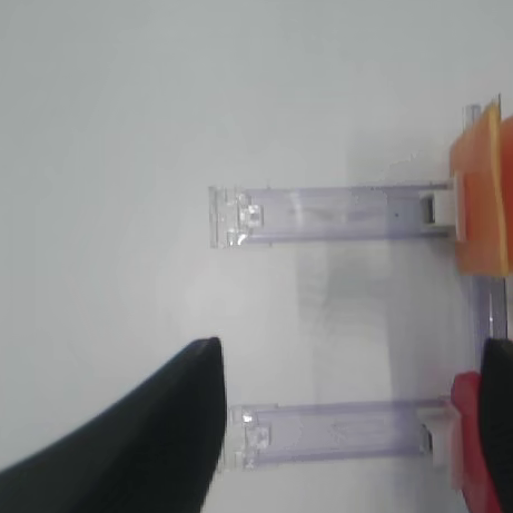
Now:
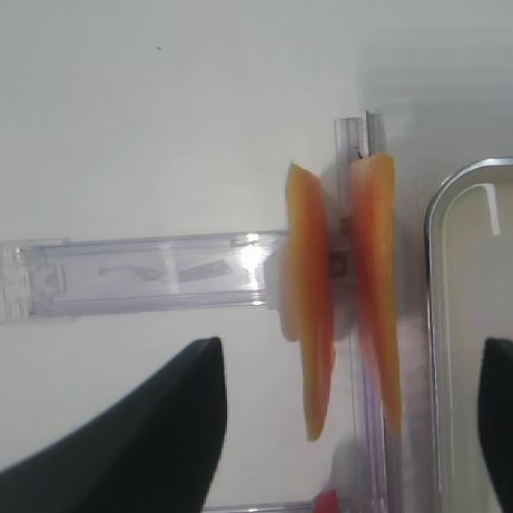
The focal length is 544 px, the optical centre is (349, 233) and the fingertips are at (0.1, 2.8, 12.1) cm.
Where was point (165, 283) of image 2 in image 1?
[335, 222]
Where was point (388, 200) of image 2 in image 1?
out of view
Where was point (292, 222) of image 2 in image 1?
[490, 141]
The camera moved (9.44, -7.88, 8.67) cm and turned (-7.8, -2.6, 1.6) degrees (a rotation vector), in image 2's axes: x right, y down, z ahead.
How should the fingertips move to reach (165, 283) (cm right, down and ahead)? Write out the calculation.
Same point in image 1: (335, 222)
Lens distortion: small
Corrected for the turn = (335, 222) rotated by (7.8, 2.6, -1.6) degrees = (358, 147)
Disparity in x = 358 - 165 = 193 px
Pixels from centre = 358 - 349 = 9 px
Depth = (focal length * move right - pixels from centre * move ahead) / disparity = (544 * 9.44 - 9 * 8.67) / 193 = (5135.36 - 78.03) / 193 = 5057.33 / 193 = 26.2 cm
Right of the camera = (x - centre x) * depth / focal length = (165 - 349) * 26.2 / 544 = -8.9 cm
Down from the camera = (y - centre y) * depth / focal length = (283 - 233) * 26.2 / 544 = 2.4 cm
Offset = (right, down, depth) - fingertips = (-8.9, 2.4, 26.2) - (0.1, 2.8, 12.1) = (-9.0, -0.4, 14.1) cm
If I closed now, would that point be between the fingertips? no
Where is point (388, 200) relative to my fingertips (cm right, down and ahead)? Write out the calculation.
Same point in image 1: out of view, so can't triangulate
Depth ≈ 15.8 cm
Right of the camera = (x - centre x) * depth / focal length = (388 - 349) * 15.8 / 544 = 1.1 cm
Down from the camera = (y - centre y) * depth / focal length = (200 - 233) * 15.8 / 544 = -1.0 cm
Offset = (right, down, depth) - fingertips = (1.1, -1.0, 15.8) - (0.1, 2.8, 12.1) = (1.0, -3.8, 3.7) cm
If I closed now, would that point be between the fingertips? no
